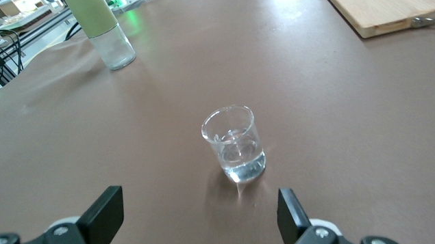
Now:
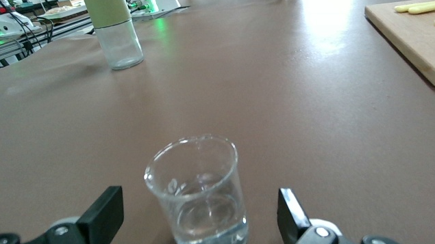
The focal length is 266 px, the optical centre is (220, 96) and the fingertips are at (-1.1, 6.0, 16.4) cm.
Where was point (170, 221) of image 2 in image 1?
[218, 157]
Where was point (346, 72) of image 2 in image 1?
[304, 37]
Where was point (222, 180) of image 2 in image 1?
[246, 131]
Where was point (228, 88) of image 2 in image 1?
[218, 67]
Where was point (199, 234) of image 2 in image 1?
[236, 162]
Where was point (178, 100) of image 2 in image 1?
[182, 86]
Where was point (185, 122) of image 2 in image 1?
[192, 104]
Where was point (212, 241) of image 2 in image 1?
[243, 167]
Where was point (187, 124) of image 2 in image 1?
[194, 105]
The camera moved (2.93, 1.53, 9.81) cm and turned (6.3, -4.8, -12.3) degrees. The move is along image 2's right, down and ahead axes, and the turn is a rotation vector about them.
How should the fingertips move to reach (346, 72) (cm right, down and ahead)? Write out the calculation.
Same point in image 1: (304, 37)
Lens distortion: small
Corrected for the turn = (304, 37) rotated by (-6.3, 4.8, 12.3) degrees = (335, 87)
Parallax in y = 87 - 72 = 15 px
Pixels from centre = 87 - 96 = -9 px
Depth = (focal length × move down - pixels from centre × move ahead) / parallax = (266 × 1.53 - (-9) × 9.81) / 15 = (406.98 - (-88.29)) / 15 = 495.27 / 15 = 33.0 cm
Right of the camera ≈ 15.8 cm
Down from the camera ≈ -3.1 cm
Offset = (right, down, depth) - fingertips = (15.8, -3.1, 33.0) - (-1.1, 6.0, 16.4) = (16.9, -9.1, 16.6) cm
Would closing now pinch that exact spot? no
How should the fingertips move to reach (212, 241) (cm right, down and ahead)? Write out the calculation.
Same point in image 1: (243, 167)
Lens distortion: small
Corrected for the turn = (243, 167) rotated by (-6.3, 4.8, 12.3) degrees = (247, 206)
Parallax in x = 247 - 212 = 35 px
Pixels from centre = 247 - 220 = 27 px
Depth = (focal length × move right - pixels from centre × move ahead) / parallax = (266 × 2.93 - 27 × 9.81) / 35 = (779.38 - 264.87) / 35 = 514.51 / 35 = 14.7 cm
Right of the camera = (x - centre x) × depth / focal length = (212 - 220) × 14.7 / 266 = -0.4 cm
Down from the camera = (y - centre y) × depth / focal length = (241 - 96) × 14.7 / 266 = 8.0 cm
Offset = (right, down, depth) - fingertips = (-0.4, 8.0, 14.7) - (-1.1, 6.0, 16.4) = (0.7, 2.0, -1.7) cm
Would closing now pinch that exact spot? no
